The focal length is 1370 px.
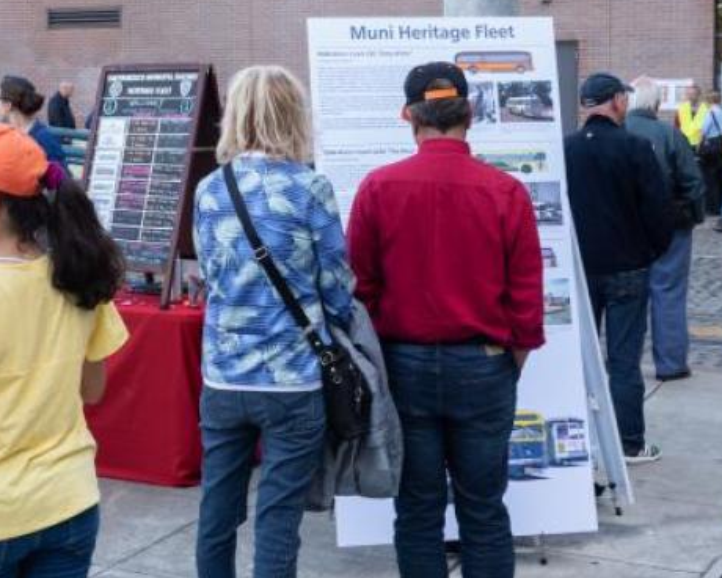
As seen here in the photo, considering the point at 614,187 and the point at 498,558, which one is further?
the point at 614,187

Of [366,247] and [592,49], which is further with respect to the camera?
[592,49]

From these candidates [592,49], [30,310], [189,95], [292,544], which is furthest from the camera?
[592,49]

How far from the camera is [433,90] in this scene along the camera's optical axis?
4132 mm

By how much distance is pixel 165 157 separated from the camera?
20.4ft

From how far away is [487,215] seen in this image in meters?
4.08

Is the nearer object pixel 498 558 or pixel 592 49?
pixel 498 558

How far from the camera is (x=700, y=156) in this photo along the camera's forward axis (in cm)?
1874

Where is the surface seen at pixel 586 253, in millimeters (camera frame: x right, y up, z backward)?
(1048, 173, -6568)

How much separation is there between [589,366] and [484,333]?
1.67 meters

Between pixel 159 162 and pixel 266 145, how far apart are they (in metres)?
2.44

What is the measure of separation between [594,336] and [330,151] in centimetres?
138

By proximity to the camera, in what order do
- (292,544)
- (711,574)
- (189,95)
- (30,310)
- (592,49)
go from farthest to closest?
(592,49)
(189,95)
(711,574)
(292,544)
(30,310)

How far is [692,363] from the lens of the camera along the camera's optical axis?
9079 mm

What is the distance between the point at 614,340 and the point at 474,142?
1.79m

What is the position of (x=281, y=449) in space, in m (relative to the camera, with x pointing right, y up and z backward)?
(-0.23, -0.45, -3.91)

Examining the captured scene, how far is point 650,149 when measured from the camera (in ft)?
21.4

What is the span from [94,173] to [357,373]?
2.93 meters

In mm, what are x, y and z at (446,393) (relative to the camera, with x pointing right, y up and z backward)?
(245, -301, -4094)

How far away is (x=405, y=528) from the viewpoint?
4177mm

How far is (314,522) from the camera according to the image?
578 cm

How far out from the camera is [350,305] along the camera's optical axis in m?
3.96

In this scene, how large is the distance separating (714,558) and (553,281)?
118 centimetres
